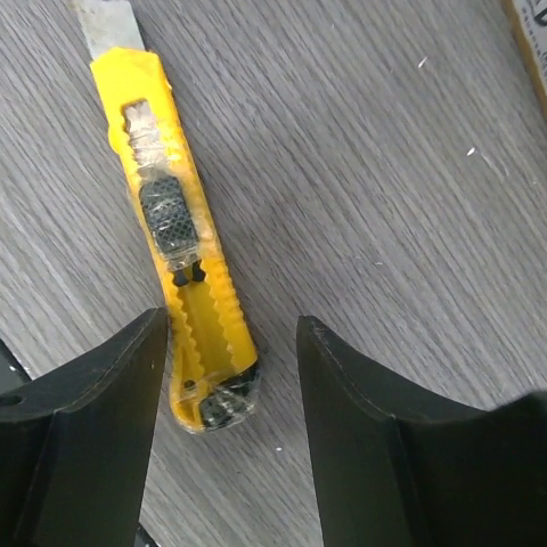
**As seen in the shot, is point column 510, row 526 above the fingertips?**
no

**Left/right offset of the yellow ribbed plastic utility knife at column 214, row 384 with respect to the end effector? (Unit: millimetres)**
left: 5

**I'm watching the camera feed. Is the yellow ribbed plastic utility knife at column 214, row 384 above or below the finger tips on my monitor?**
below

